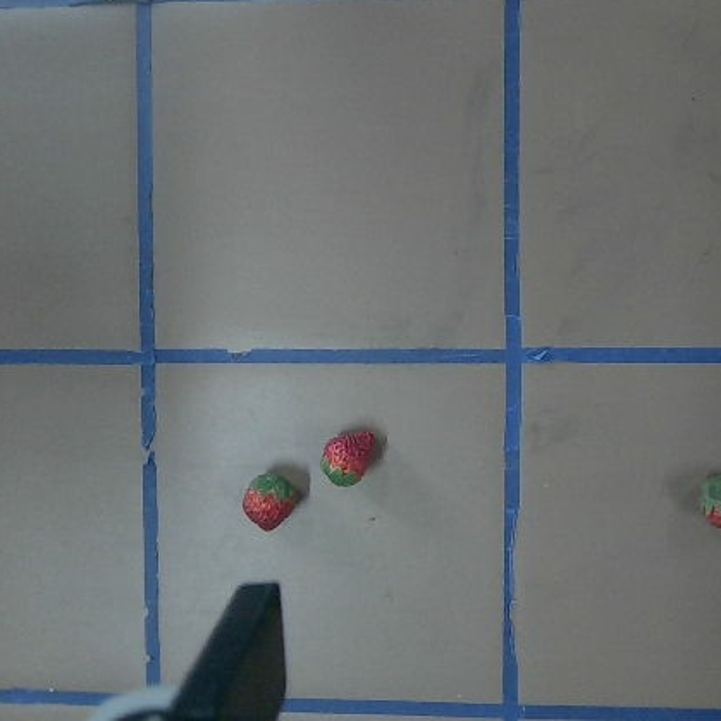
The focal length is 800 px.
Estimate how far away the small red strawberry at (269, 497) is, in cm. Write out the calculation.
Actual size ≈ 3.2 cm
Edges: (249, 518), (287, 480)
Apparent size = √((287 − 249)² + (518 − 480)²) = 54 px
Distance from the camera = focal length × actual size ÷ apparent size = 800 × 3.2 ÷ 54 = 47.4 cm
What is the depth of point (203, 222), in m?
0.529
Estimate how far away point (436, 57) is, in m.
0.518
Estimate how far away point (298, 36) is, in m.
0.522
